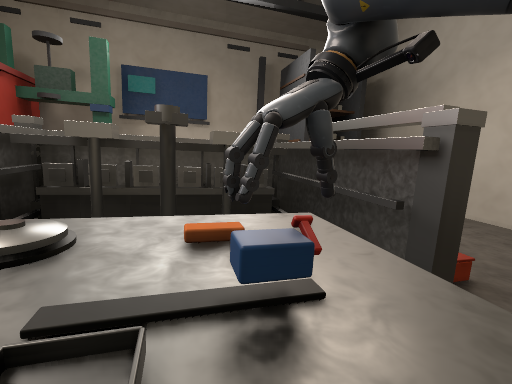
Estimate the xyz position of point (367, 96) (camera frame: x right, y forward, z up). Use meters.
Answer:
(3.027, 6.989, 2.592)

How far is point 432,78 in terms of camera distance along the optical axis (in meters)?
5.196

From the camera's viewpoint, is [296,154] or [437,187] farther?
[296,154]

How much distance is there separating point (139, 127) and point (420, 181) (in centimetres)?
646.1

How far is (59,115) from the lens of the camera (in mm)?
5921

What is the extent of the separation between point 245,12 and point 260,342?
23.833ft

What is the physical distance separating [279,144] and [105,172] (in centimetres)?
200.3

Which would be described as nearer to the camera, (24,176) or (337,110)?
(24,176)

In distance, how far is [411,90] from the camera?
5.666 metres

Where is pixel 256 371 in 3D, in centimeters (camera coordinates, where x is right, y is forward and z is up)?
(0.0, 21.6, -15.0)

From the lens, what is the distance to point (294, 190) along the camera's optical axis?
3210mm

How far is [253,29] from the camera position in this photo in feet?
22.342

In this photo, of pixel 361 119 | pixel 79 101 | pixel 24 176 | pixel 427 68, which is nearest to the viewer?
pixel 361 119

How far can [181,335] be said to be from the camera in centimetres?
25.3

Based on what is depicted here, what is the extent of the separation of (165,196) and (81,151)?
1517 millimetres

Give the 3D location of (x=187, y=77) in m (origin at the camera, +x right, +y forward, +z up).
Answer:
(-1.718, 6.458, 2.872)

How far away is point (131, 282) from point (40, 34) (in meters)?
6.196

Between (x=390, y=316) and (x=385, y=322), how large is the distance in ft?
0.053

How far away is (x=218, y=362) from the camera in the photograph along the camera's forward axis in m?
0.223

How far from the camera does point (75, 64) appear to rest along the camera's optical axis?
5.848 metres

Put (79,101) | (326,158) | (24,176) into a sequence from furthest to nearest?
(79,101), (24,176), (326,158)

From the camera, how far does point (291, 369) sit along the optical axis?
21.9cm
